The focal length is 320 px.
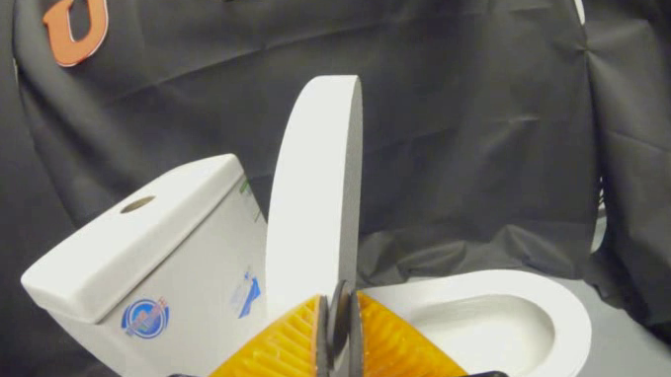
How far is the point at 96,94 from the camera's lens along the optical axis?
0.788m

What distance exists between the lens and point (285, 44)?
0.786 meters

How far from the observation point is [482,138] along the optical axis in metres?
0.947

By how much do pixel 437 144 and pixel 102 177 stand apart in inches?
45.68

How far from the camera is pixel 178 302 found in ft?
0.870

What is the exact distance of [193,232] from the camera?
0.321m

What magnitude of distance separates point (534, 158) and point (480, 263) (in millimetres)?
504

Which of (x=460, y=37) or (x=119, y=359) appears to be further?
(x=460, y=37)

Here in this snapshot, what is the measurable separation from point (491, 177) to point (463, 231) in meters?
0.262

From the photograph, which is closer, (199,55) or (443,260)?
(199,55)

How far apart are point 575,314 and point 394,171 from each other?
74.6 cm

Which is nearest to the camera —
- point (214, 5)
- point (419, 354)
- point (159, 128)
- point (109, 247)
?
point (419, 354)

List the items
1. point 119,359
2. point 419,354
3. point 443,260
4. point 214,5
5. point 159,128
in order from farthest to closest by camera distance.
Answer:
point 443,260, point 159,128, point 214,5, point 119,359, point 419,354

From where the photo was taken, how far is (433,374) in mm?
80

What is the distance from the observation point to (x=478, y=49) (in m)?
0.800

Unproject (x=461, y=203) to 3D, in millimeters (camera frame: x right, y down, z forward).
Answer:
(445, 66, 1063)

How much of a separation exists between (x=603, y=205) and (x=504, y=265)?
0.500m

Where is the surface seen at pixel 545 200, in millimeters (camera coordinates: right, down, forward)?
(758, 62, 974)

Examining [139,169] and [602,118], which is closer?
[602,118]

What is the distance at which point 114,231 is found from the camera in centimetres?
25.1

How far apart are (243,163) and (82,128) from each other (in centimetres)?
62.9

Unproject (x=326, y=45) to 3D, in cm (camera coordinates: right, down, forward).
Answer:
(-2.6, -44.9, 79.4)

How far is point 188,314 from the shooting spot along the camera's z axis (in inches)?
10.73
